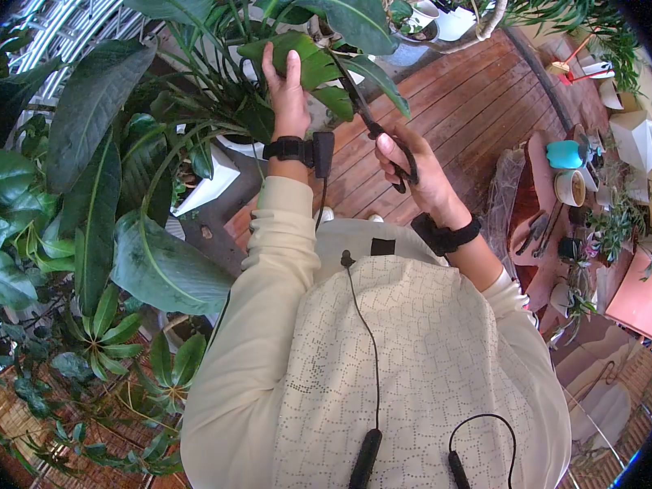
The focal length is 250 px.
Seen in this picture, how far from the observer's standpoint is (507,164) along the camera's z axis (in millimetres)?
1126

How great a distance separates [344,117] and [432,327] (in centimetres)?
28.1

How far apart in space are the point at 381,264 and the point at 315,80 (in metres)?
0.262

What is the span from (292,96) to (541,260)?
51.87 inches

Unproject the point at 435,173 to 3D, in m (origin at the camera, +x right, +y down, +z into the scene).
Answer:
(0.127, -0.082, 0.261)

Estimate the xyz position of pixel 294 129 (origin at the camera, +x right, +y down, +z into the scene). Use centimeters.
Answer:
(-4.3, -16.4, 32.9)

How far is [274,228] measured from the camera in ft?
1.009

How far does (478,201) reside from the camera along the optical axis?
130.3cm

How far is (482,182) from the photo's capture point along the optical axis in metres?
1.285

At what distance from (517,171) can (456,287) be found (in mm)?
1249

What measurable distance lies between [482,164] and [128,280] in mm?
1696

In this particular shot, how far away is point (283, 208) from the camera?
1.032 feet

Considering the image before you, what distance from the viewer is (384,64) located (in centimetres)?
117.3

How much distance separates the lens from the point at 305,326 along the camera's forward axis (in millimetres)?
223

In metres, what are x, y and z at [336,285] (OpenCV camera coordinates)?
(0.012, 0.048, 0.290)

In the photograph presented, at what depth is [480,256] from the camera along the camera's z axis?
28.5cm

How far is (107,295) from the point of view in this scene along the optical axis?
479 millimetres

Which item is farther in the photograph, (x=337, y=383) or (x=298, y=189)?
(x=298, y=189)

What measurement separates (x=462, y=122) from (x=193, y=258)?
61.92 inches
